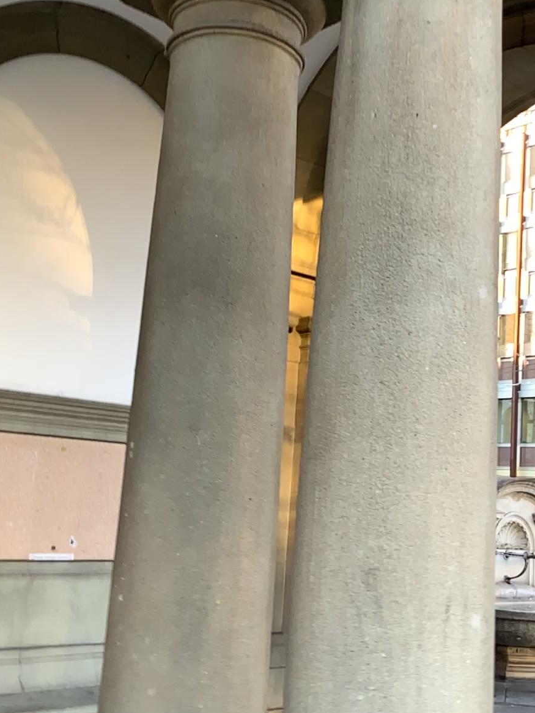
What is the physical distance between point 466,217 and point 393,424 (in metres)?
0.44

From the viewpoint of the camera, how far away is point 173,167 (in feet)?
8.19

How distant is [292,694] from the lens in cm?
182

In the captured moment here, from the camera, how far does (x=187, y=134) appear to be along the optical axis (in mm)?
2502

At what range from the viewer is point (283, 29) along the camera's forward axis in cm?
255

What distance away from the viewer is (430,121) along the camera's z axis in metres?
1.94

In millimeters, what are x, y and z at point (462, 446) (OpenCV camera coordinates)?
(370, 172, 1832)

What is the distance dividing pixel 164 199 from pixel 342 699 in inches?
52.0

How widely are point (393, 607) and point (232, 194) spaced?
45.8 inches

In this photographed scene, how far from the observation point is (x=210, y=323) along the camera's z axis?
242 centimetres

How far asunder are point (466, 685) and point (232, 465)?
817 millimetres

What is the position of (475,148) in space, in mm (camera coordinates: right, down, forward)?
(427, -425, 1967)

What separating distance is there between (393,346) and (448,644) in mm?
564

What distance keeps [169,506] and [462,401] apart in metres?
0.83

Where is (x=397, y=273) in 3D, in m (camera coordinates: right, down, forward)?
(0.25, -0.16, 1.89)

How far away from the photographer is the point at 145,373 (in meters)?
2.42

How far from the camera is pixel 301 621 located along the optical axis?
1.85 meters

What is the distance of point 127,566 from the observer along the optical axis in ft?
7.78
